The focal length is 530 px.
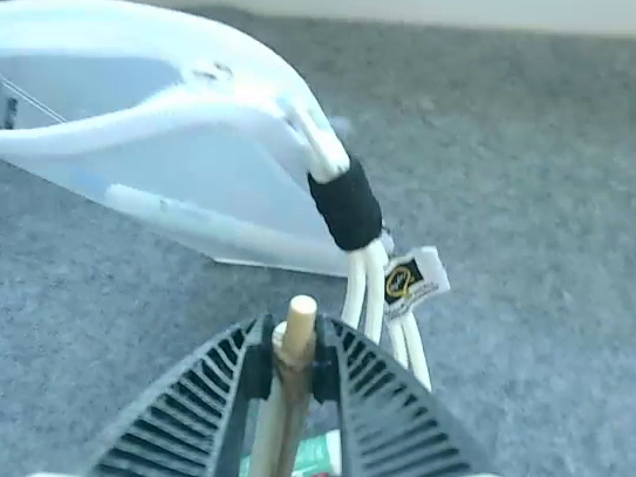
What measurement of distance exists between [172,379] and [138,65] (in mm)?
96

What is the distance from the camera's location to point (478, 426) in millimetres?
266

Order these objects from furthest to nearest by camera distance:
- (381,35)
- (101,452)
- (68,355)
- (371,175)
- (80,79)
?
1. (381,35)
2. (371,175)
3. (68,355)
4. (80,79)
5. (101,452)

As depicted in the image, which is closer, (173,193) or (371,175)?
(173,193)

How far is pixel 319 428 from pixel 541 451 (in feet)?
0.358

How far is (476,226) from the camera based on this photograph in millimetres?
332

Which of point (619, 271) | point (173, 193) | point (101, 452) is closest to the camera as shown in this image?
point (101, 452)

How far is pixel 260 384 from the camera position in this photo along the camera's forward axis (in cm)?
12.1

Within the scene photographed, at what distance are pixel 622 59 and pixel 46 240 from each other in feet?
1.472

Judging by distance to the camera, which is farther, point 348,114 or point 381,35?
point 381,35

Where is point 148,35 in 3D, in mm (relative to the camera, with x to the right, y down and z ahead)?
(-47, -57, 148)

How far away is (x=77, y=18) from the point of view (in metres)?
0.152

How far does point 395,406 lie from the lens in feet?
0.321

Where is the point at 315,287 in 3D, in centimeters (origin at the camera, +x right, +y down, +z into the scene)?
(-0.1, 3.0, 32.7)

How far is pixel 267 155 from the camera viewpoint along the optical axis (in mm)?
157

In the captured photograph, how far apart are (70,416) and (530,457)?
0.250m

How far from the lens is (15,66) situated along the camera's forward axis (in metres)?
0.167

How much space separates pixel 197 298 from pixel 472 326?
0.170m

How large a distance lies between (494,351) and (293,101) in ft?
0.661

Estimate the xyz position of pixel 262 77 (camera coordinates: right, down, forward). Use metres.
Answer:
(-0.015, -0.043, 0.142)

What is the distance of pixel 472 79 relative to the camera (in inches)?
16.03

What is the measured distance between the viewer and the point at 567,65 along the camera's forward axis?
397 mm

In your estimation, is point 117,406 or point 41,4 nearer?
point 41,4
